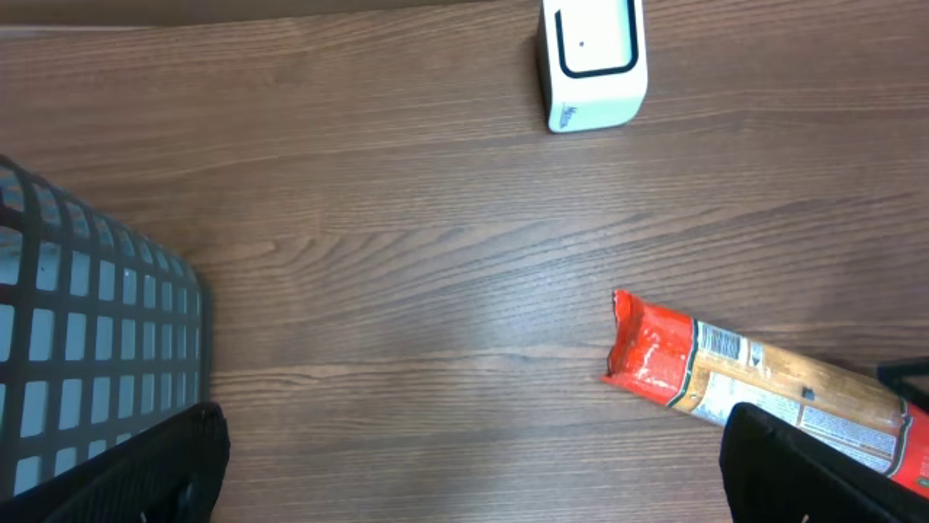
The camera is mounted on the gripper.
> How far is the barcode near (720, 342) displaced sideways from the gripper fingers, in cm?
22 centimetres to the right
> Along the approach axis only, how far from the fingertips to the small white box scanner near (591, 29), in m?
0.40 metres
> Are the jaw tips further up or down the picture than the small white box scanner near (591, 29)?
Down
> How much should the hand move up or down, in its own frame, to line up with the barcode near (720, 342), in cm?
17 centimetres down
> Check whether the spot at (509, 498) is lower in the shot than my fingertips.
Yes
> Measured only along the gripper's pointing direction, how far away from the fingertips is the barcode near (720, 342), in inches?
11 inches
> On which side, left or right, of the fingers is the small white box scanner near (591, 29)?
Right
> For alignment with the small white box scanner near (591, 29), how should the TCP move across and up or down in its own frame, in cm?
11 centimetres to the right / 8 centimetres up
